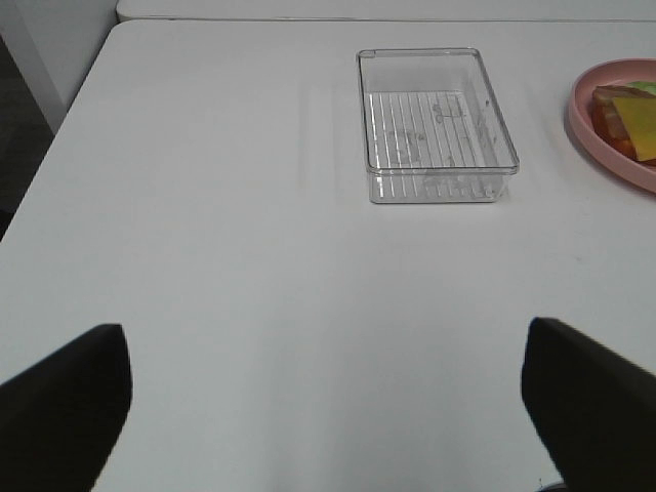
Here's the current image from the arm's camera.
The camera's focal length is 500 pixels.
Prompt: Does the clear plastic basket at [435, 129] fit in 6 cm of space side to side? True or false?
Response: False

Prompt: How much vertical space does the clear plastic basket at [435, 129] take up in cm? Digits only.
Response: 4.6

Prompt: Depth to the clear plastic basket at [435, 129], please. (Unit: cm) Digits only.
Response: 54.6

